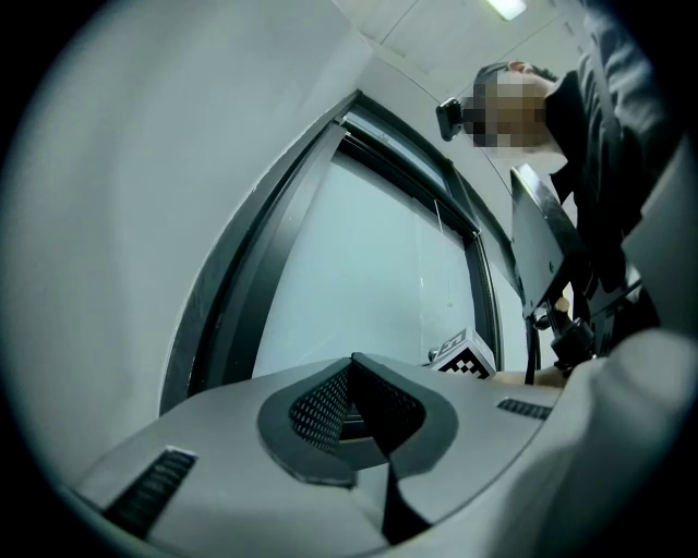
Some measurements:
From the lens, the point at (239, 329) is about 6.6 inches away.
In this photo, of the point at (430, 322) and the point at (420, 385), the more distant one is the point at (430, 322).
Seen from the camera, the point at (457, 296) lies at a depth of 23.7 inches.
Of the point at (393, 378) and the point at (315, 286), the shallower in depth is the point at (393, 378).
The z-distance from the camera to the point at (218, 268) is 6.6 inches.
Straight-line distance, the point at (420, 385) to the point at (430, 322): 18.1 inches.
